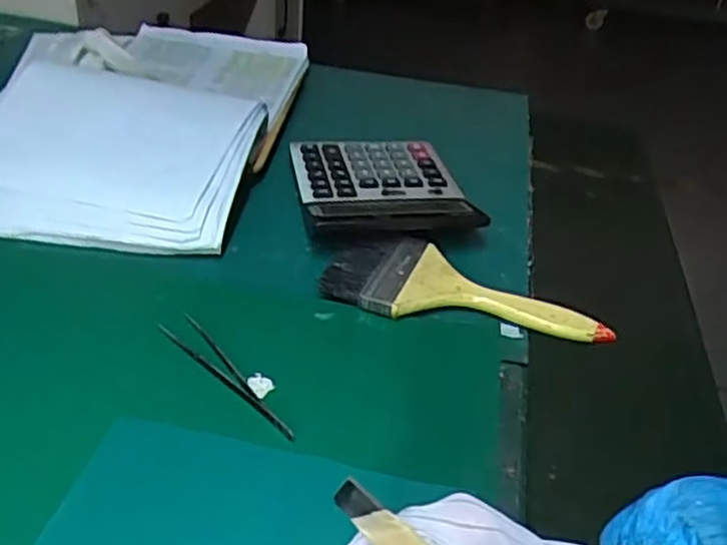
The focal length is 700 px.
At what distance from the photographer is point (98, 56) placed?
749 mm

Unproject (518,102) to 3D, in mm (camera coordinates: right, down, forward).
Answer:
(183, -201, 836)

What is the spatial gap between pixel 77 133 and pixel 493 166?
1.677 ft

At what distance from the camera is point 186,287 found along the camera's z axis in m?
0.52

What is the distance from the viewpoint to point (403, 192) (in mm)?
628

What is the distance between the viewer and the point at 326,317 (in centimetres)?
50.9

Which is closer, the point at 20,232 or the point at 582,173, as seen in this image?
the point at 20,232

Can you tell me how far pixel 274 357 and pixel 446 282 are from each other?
0.481 feet

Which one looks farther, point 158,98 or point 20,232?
point 158,98

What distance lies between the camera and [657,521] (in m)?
0.35

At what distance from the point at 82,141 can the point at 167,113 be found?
0.08 meters

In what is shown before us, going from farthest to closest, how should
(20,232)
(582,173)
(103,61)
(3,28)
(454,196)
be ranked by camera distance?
(582,173), (3,28), (103,61), (454,196), (20,232)

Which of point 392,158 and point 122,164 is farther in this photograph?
point 392,158

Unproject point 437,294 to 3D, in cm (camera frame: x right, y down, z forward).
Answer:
(5.4, 1.6, 52.1)

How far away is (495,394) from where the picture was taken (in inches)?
18.32

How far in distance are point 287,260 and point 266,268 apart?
19mm

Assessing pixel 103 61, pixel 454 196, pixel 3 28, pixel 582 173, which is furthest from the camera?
pixel 582 173

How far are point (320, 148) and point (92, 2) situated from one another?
21.08 inches

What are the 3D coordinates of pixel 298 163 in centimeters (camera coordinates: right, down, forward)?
(-6.1, -10.2, 66.2)

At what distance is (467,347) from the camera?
1.653ft

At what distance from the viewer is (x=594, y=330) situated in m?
0.51

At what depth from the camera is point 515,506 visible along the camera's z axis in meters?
0.40

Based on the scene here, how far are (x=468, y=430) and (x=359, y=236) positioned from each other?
0.622 ft
